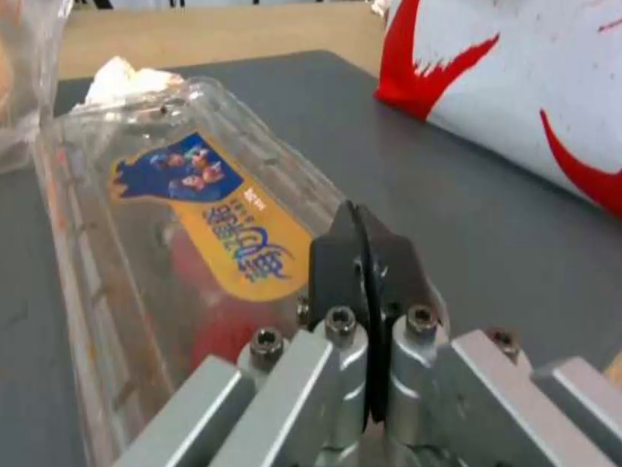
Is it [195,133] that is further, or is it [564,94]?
[195,133]

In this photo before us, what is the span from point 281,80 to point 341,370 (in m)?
0.33

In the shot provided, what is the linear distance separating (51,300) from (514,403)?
7.07 inches

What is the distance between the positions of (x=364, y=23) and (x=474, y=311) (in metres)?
0.54

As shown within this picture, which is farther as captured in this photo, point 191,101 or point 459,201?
point 191,101

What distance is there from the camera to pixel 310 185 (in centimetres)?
25.8

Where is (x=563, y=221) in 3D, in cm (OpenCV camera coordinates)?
(16.4, -0.6, 23.2)

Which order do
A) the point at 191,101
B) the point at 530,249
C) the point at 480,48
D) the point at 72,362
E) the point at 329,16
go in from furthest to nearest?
the point at 329,16 → the point at 191,101 → the point at 480,48 → the point at 530,249 → the point at 72,362

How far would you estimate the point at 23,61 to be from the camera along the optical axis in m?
0.23

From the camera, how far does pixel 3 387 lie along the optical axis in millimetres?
135

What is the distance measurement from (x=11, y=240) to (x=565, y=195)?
339mm

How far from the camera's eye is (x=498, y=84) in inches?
9.91

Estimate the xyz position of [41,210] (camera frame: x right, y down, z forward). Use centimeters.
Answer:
(-14.8, -0.9, 20.3)

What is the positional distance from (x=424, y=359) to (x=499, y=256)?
5.59 inches

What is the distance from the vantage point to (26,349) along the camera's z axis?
0.478ft

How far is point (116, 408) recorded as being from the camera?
13.6cm

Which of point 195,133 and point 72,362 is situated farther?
point 195,133

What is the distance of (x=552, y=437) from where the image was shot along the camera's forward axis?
0.198 ft

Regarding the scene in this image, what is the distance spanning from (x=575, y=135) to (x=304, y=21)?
45.9 centimetres

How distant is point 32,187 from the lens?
0.22 meters

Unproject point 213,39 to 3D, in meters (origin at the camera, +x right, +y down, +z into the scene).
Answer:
(-0.128, -0.190, 0.480)

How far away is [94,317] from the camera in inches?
6.07

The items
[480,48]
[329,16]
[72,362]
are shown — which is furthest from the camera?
[329,16]
